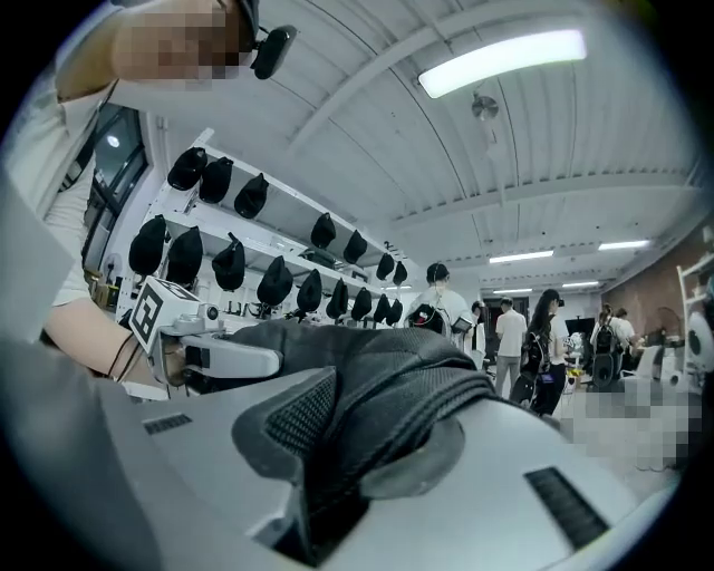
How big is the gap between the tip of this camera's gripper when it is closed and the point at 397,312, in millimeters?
1508

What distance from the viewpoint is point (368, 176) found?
1895 millimetres

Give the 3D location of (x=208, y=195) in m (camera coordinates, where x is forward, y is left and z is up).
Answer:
(0.596, 0.708, 0.440)

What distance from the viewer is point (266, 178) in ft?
2.616

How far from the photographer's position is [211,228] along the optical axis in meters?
0.612

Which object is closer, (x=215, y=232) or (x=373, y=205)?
(x=215, y=232)

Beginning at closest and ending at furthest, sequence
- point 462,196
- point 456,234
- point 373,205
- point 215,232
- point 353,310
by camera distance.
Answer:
point 215,232 → point 353,310 → point 462,196 → point 373,205 → point 456,234

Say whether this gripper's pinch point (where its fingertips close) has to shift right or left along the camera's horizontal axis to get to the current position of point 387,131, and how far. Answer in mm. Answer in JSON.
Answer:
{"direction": "right", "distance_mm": 319}

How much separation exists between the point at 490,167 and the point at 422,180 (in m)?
0.821

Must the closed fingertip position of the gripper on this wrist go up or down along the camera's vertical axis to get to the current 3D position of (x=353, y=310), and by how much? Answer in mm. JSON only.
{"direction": "down", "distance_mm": 125}

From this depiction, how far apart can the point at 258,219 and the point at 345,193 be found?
1.435m

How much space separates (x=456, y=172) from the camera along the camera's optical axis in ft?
5.104

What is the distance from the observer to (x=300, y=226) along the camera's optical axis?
131.0 cm

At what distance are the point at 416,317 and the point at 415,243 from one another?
2.567m

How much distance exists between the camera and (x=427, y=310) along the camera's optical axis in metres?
1.125

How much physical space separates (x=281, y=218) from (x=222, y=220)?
254.1 centimetres

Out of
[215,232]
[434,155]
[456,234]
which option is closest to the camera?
[215,232]

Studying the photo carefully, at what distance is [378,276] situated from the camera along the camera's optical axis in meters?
1.526

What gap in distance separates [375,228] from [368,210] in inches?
17.43

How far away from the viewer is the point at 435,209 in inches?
86.71

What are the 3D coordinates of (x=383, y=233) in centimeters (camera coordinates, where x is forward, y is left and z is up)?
(304.0, -52.1, 99.9)

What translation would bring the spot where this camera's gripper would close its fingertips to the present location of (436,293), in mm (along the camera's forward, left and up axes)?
(1107, -629, 1)

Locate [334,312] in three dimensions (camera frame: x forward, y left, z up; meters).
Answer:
(1.098, 0.140, -0.171)

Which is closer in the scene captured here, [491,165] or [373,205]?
[491,165]

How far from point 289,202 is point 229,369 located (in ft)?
3.730

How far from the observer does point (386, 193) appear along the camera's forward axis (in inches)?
84.49

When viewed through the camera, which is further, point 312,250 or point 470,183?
point 470,183
